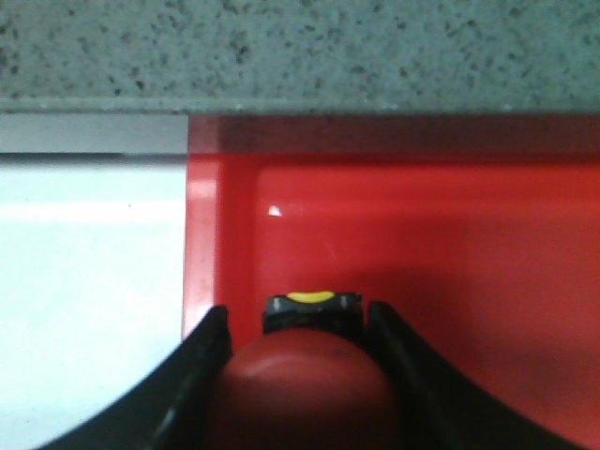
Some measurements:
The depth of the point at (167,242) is 19.7 cm.
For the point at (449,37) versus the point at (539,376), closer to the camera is the point at (449,37).
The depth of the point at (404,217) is 19.7 cm.
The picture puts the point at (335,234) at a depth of 19.6 cm.
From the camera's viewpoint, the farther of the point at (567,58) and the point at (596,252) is the point at (596,252).
